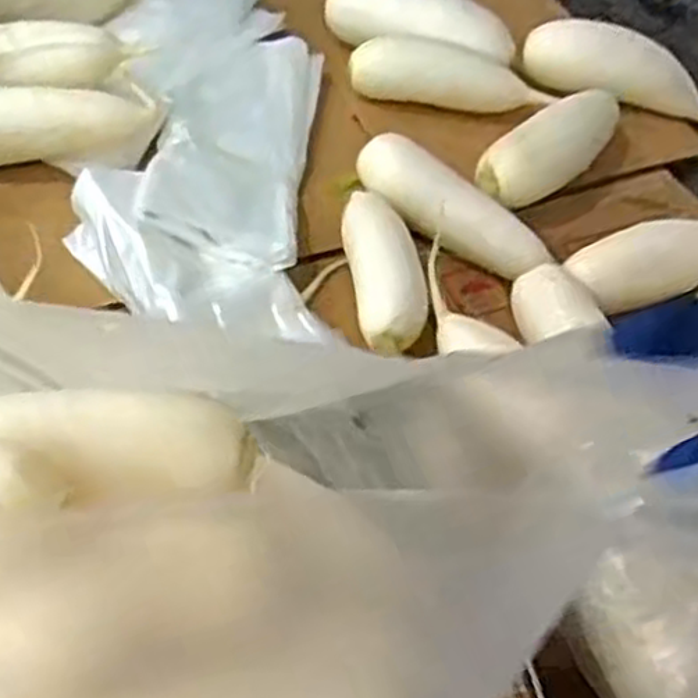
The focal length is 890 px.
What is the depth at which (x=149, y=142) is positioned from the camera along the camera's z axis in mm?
744

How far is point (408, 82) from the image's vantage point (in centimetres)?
84.3

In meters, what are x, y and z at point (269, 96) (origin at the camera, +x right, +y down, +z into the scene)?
(-0.075, -0.215, 0.822)

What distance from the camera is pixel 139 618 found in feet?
0.987

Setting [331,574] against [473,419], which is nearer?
[331,574]

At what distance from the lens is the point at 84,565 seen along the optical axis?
11.78 inches

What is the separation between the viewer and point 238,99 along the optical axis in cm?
80.8

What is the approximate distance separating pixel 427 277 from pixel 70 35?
358mm

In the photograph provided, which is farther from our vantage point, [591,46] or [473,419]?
[591,46]

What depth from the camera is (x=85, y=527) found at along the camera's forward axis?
30.3 cm

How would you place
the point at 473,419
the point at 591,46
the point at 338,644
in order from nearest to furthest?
1. the point at 338,644
2. the point at 473,419
3. the point at 591,46

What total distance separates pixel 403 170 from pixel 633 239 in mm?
180

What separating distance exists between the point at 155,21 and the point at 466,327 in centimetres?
44.3

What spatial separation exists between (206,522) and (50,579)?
60mm

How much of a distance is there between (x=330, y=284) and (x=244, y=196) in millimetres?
96

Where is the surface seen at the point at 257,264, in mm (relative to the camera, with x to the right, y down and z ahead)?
(-71, -60, 681)

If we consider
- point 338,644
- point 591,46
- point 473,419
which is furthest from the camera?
point 591,46

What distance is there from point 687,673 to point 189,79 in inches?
24.59

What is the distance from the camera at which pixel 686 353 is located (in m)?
0.305

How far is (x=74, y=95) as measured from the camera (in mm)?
728

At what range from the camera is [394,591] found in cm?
32.1

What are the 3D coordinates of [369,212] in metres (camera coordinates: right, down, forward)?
(0.011, -0.100, 0.717)

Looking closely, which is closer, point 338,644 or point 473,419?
point 338,644
